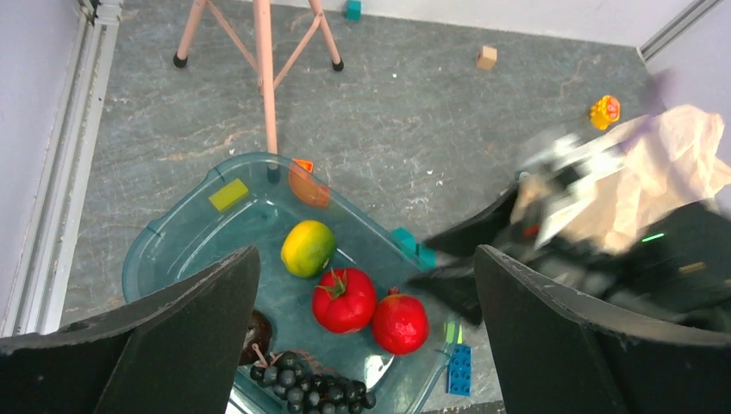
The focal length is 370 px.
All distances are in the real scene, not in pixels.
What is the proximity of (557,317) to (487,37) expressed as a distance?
0.824m

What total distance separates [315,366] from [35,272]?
14.59 inches

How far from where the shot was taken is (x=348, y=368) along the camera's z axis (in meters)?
0.483

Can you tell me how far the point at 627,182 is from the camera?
434mm

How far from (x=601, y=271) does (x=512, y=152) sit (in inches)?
17.23

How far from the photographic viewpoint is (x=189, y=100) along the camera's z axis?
0.577 meters

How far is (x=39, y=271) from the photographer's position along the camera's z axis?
46.5cm

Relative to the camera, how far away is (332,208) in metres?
0.488

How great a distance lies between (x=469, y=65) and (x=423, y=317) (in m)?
0.519

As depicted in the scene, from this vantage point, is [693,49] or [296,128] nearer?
[296,128]

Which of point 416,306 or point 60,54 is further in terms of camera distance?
point 60,54

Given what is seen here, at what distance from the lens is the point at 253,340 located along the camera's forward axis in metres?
0.417

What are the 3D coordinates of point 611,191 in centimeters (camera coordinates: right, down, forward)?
(28.7, -2.0, 44.4)

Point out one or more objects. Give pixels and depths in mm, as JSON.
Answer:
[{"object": "tray", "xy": [198, 228], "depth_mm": 502}]

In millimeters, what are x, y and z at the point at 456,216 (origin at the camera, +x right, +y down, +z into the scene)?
(137, 12, 603)

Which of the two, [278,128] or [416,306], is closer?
[416,306]

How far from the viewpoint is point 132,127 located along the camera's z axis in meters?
0.541

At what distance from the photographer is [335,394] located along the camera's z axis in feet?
1.404
